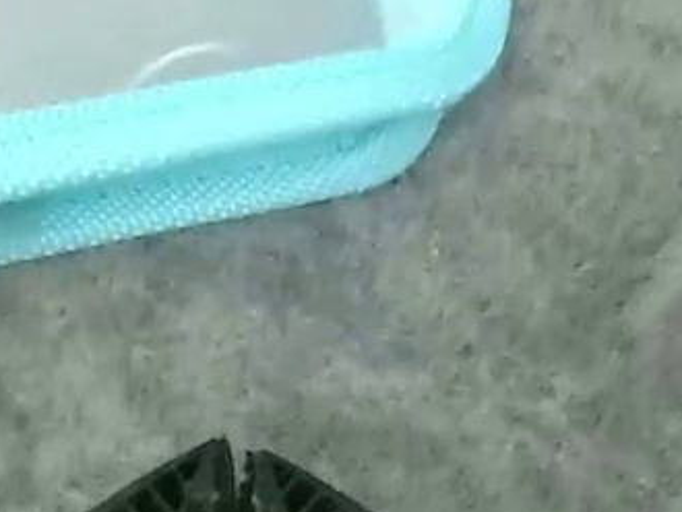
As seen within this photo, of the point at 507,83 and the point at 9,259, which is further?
the point at 507,83

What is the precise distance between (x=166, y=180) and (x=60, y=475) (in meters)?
0.045

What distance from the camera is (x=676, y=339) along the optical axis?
15.5cm

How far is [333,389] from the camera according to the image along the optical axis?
14.1 centimetres

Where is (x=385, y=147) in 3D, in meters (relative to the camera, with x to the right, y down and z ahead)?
(0.007, -0.017, 0.145)

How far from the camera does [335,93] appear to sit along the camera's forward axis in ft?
0.411

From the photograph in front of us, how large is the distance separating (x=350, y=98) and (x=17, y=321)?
2.27 inches

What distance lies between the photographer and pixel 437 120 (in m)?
0.150

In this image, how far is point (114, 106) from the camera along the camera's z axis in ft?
0.381

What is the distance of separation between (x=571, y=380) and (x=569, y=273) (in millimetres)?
17

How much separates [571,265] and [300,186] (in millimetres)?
47

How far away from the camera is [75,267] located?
0.137 m

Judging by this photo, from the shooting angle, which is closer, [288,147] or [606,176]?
[288,147]

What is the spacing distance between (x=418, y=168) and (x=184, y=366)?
0.161 feet

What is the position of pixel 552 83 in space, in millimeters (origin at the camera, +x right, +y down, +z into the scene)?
(35, -28, 161)

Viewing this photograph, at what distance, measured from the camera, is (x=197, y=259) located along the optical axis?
141 mm

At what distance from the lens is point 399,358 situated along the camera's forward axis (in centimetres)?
14.4

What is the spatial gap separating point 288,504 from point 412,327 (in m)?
0.040

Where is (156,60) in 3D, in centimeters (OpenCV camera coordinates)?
(-2.9, -3.0, 14.7)

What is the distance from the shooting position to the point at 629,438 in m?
0.150
